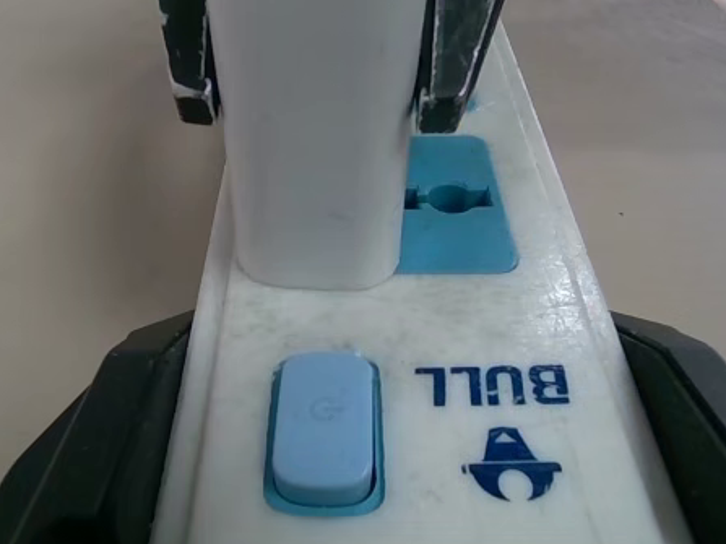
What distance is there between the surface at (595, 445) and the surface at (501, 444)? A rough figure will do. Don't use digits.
one centimetre
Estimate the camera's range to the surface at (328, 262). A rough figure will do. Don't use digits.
nine centimetres
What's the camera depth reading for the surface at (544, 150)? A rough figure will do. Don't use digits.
eleven centimetres
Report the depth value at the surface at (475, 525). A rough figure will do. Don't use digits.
seven centimetres
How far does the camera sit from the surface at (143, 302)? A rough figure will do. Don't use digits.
twelve centimetres
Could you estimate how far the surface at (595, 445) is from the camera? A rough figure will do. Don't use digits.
seven centimetres
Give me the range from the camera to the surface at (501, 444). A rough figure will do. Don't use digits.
seven centimetres
